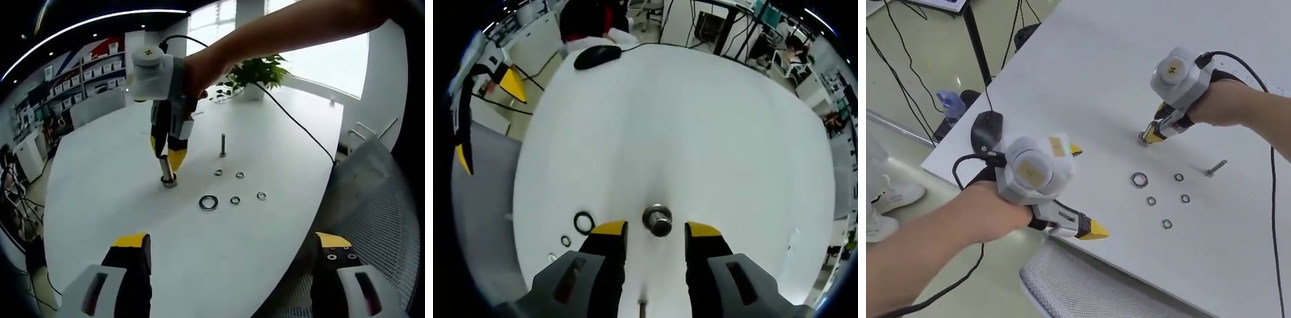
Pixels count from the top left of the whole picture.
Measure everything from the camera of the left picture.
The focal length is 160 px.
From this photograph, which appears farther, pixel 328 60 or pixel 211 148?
pixel 328 60

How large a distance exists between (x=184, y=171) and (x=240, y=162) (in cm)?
13.3

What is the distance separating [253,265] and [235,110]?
67.5 cm

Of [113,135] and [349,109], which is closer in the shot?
[113,135]

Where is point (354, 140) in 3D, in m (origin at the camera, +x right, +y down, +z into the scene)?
(1.282, -0.202, 0.995)

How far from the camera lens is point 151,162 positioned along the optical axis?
38.0cm

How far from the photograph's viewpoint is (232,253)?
19.2 centimetres

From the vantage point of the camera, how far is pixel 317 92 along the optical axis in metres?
1.78

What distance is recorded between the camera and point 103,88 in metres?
3.26

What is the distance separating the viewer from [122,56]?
3287mm

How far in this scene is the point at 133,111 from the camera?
0.82 m

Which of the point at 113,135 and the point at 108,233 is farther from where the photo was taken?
the point at 113,135

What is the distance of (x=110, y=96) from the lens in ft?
2.96

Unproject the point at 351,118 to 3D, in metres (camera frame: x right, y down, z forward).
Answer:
(1.923, -0.616, 1.499)

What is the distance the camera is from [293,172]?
13.16 inches

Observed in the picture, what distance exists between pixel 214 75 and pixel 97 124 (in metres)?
0.84

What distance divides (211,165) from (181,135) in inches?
5.90
